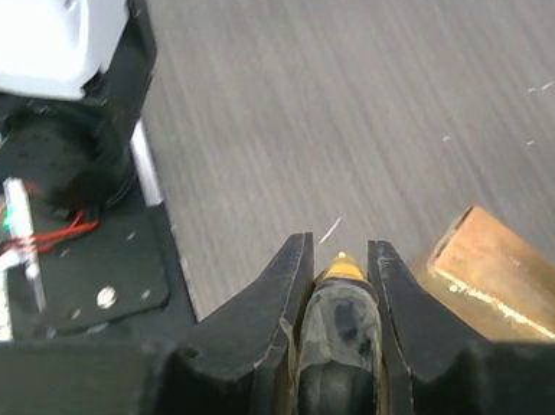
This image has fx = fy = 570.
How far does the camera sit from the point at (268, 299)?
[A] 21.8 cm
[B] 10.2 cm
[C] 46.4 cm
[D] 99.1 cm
B
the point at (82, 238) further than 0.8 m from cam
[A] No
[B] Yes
A
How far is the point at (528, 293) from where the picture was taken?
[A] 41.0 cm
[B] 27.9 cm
B
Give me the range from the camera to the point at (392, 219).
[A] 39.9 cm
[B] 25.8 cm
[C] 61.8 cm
A
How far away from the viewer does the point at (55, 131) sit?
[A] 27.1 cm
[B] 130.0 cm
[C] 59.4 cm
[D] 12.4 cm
A
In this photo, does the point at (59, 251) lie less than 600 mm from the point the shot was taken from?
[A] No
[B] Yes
B
